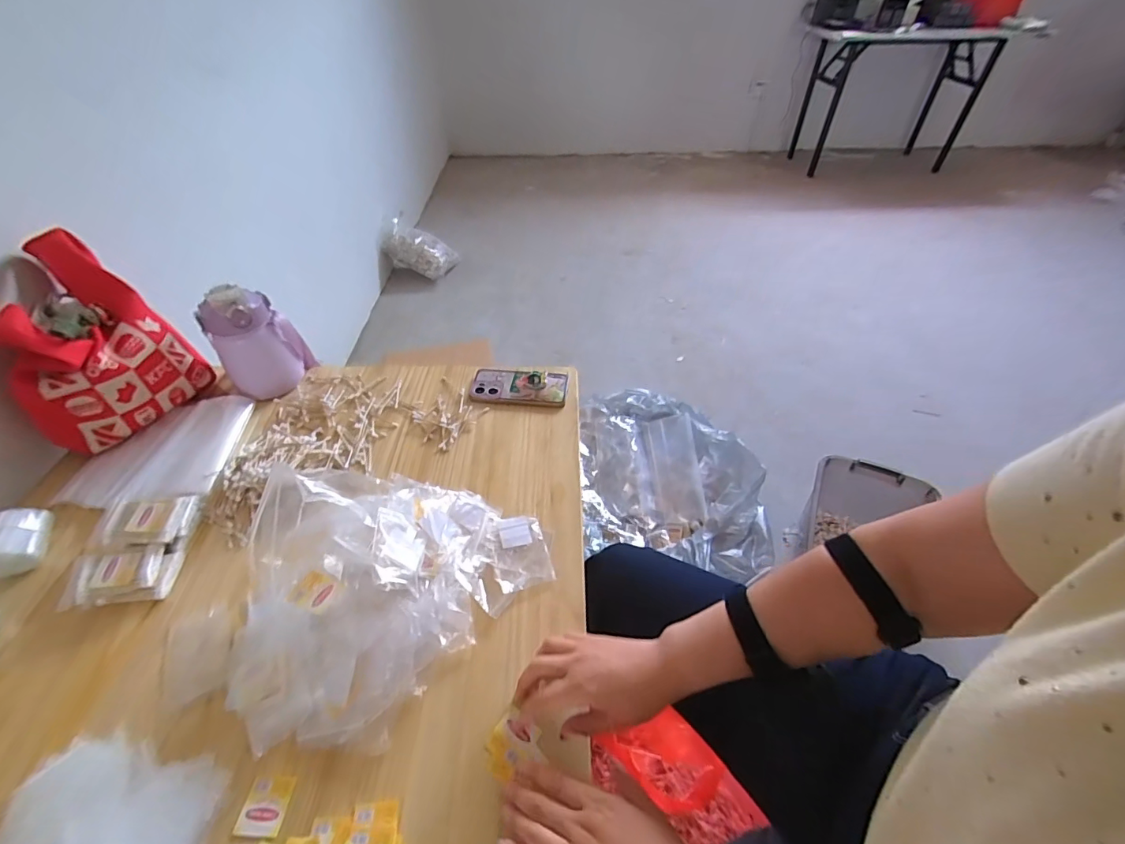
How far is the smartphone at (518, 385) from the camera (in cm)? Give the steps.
Edges: (470, 384), (567, 389)
True size across the line of sight ≈ 16.1 cm
Size in the image = √((567 - 470)² + (389 - 384)²) = 97 px
Focal length ≈ 480 px
Depth = focal length · true size / size in the image = 480 · 16.1 / 97 = 79.7 cm
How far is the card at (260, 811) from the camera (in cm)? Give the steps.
Edges: (276, 774), (253, 838)
True size across the line of sight ≈ 6.1 cm
Size in the image = √((276 - 253)² + (838 - 774)²) = 68 px
Depth = focal length · true size / size in the image = 480 · 6.1 / 68 = 43.1 cm
